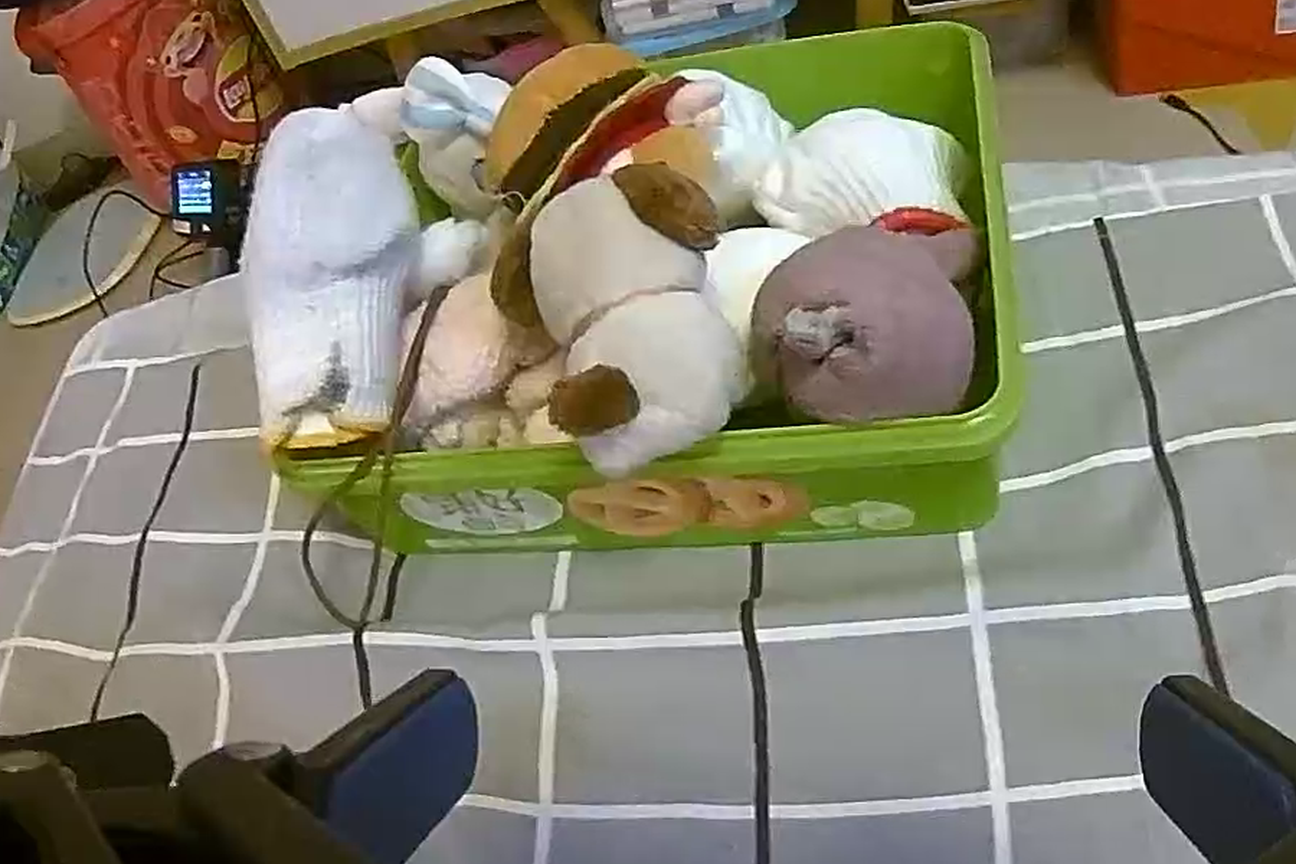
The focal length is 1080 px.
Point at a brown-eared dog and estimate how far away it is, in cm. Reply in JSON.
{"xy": [627, 303], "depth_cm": 28.5}
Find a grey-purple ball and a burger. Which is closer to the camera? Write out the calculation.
Grey-purple ball: pixel (871, 331), depth ≈ 28.1 cm
Burger: pixel (569, 115), depth ≈ 32.6 cm
Compare the depths: 28.1 < 32.6
Closer to the camera: grey-purple ball
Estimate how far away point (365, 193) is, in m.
0.311
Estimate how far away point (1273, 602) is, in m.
0.301
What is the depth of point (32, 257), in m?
1.202
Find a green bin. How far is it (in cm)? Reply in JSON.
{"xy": [655, 511], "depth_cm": 34.0}
